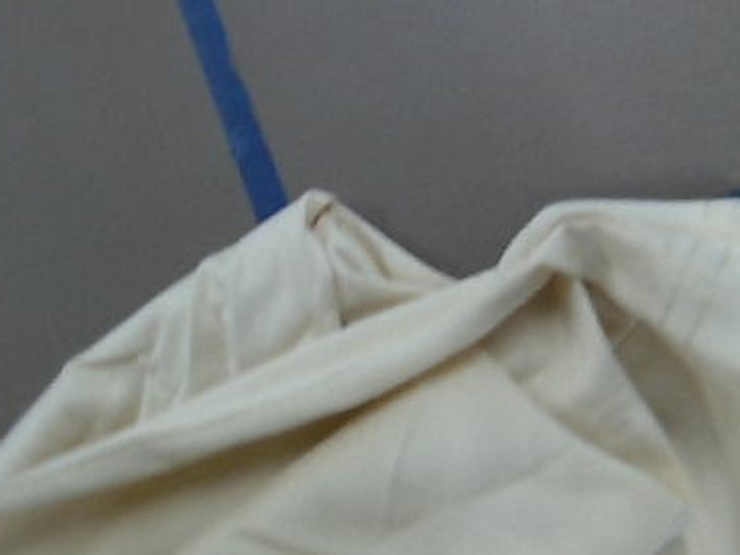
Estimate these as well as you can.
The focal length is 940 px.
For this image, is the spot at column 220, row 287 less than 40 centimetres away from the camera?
yes
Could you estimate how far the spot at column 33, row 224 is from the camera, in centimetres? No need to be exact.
Approximately 26 centimetres.
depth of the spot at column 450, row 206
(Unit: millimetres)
246 millimetres or so.
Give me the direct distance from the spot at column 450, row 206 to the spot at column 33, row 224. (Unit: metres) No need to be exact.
The distance is about 0.12 metres.
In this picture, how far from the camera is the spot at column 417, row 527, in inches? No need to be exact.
9 inches from the camera.
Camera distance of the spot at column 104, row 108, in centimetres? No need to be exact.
Maybe 26 centimetres.
